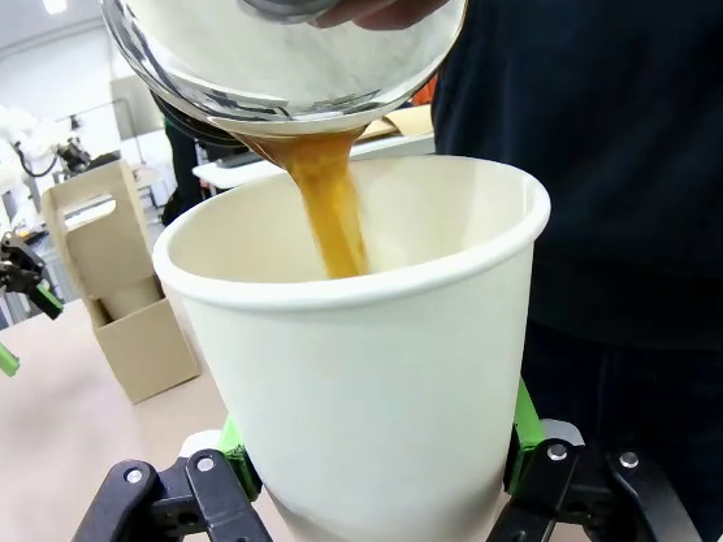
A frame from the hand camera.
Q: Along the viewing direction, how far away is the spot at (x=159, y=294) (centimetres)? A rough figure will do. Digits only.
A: 54
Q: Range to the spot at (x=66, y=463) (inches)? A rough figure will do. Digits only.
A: 14
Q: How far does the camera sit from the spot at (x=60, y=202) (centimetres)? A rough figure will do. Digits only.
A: 42
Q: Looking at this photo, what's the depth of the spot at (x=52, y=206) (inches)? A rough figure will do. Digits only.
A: 16
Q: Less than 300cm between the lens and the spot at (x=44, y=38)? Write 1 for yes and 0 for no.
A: 0
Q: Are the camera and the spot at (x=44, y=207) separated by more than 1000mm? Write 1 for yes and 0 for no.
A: 0
